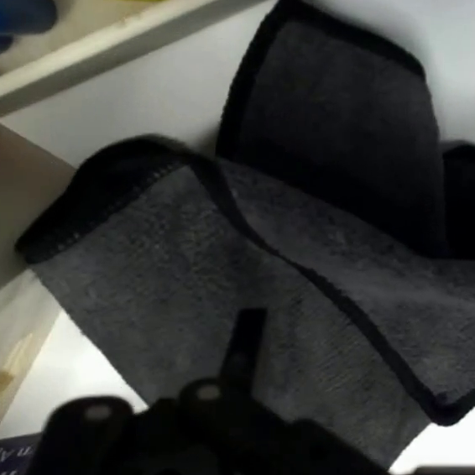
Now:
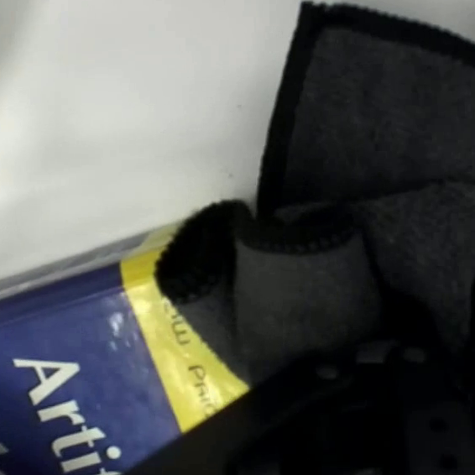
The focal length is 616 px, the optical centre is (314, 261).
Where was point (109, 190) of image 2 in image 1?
hidden
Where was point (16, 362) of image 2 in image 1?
out of view
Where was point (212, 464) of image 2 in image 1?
on the gripper
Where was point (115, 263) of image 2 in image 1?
hidden
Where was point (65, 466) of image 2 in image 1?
out of view
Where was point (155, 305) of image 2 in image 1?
out of view
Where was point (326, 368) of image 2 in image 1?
on the gripper
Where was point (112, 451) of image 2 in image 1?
out of view
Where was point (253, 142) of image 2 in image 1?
hidden
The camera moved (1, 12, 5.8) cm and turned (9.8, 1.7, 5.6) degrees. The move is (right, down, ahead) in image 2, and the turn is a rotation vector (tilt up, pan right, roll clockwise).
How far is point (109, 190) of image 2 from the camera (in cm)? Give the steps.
In image 1: hidden, so can't triangulate
Depth ≈ 19.3 cm
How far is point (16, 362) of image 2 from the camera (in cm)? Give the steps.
In image 1: out of view, so can't triangulate
Depth ≈ 15.6 cm
